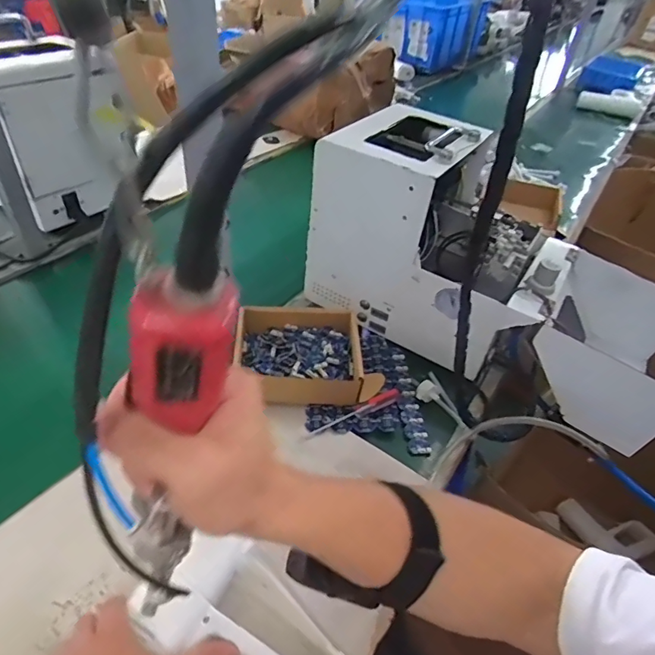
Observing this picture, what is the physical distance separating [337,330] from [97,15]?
761 millimetres

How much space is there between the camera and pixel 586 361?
554 mm

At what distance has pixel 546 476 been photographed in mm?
1258

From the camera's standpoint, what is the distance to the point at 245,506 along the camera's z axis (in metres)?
0.230

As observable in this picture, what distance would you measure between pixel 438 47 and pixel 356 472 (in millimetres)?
1611

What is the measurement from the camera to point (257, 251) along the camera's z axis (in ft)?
3.713

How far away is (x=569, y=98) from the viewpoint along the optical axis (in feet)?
5.527

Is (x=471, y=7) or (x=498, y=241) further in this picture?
(x=471, y=7)

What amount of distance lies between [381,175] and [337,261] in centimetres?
15.8

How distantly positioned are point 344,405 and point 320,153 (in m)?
0.320

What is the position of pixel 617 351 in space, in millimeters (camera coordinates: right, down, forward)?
(482, 40, 784)

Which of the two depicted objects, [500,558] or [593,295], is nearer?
[500,558]

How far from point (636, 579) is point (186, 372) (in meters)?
0.309

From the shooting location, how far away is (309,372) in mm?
610

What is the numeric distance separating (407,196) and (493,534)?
37.4 centimetres

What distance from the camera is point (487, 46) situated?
169.9cm

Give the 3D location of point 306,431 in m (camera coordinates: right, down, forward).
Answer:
(-0.026, 0.129, 0.587)

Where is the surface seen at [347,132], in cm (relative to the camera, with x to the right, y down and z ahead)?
(2.5, -24.3, 58.9)

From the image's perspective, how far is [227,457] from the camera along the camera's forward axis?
0.738 feet

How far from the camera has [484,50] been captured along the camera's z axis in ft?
5.550

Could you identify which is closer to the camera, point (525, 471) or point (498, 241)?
point (498, 241)

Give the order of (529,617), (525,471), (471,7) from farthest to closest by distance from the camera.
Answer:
(471,7)
(525,471)
(529,617)

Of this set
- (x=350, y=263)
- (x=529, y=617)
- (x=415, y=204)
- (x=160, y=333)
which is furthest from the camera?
(x=350, y=263)
